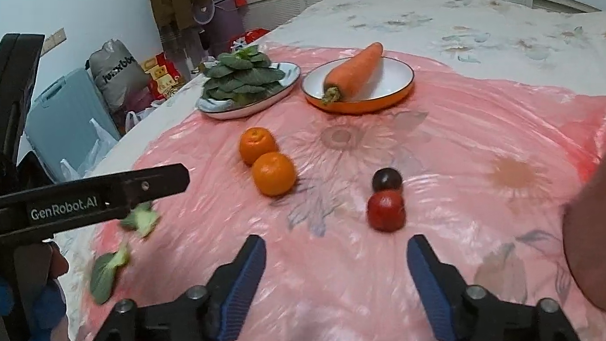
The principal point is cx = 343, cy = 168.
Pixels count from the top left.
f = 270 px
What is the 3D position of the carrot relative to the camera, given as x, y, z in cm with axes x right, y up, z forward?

(1.1, 11.4, 33.9)

